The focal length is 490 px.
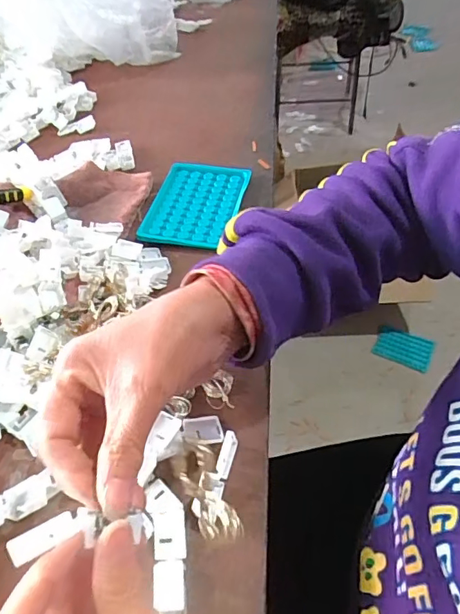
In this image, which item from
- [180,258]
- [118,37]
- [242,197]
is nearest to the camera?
[180,258]

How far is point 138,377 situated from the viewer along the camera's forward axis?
229 millimetres

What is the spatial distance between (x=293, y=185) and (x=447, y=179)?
1195 mm

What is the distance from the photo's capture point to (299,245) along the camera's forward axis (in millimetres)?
297

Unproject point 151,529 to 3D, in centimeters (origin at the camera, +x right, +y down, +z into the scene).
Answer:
(-5.1, 14.0, 31.9)

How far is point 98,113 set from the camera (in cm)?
68.6

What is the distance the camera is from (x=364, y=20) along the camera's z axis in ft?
5.453

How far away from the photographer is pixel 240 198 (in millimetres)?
535

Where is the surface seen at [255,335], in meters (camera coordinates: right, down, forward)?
(0.013, 0.015, 0.271)

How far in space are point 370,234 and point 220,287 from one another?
0.119 m

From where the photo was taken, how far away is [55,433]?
22.9 centimetres

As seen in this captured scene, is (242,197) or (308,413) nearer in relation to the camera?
(242,197)

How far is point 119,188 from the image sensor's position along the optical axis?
55.0cm

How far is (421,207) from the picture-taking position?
323 millimetres

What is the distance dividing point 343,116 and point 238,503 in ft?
6.799

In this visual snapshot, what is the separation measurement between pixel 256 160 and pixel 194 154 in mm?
87

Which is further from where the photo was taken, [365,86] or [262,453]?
[365,86]

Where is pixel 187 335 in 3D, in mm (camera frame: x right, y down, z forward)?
(-22, 14, 243)

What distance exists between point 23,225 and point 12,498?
0.263 meters

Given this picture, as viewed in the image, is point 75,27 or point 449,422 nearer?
point 449,422

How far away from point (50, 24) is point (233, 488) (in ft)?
2.436

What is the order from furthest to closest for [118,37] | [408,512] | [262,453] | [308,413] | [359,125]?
[359,125], [308,413], [118,37], [262,453], [408,512]

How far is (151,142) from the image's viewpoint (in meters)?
0.635
